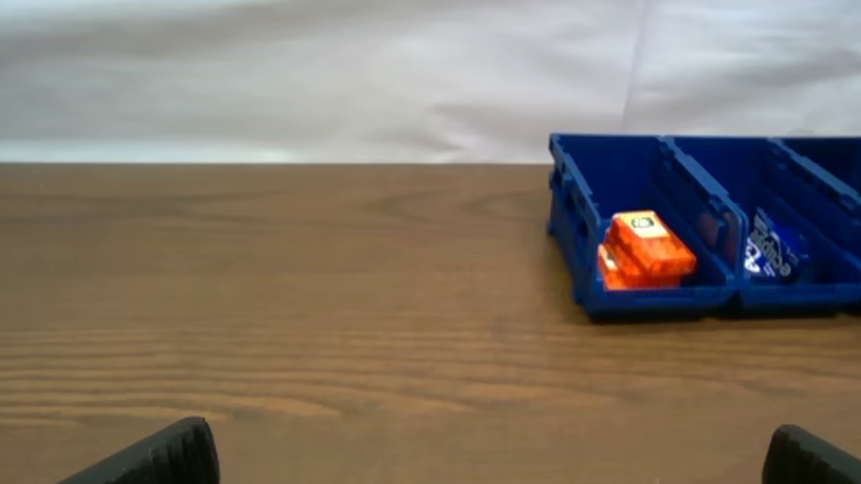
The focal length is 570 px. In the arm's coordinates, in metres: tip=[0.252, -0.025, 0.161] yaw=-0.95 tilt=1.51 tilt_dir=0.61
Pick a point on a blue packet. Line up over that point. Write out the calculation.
Blue packet: at (777, 249)
Spot straight below the gripper: below the picture
Error right in the picture ≈ 0.211 m
Error up in the picture ≈ 0.312 m
Picture right, in the arm's axes = (cos(yaw), sin(yaw)) = (cos(-0.95), sin(-0.95)) = (0.582, -0.813)
Picture up, in the arm's axes = (-sin(yaw), cos(yaw)) = (0.813, 0.582)
Move = error right × picture right + error up × picture up = 0.211 × (0.582, -0.813) + 0.312 × (0.813, 0.582) = (0.376, 0.010) m
Goal = tip + move = (0.252, -0.025) + (0.376, 0.010) = (0.628, -0.015) m
Distance to move = √(0.376² + 0.010²) = 0.376 m
Already lined up (within 0.02 m)? 0.376 ≥ 0.02, so no
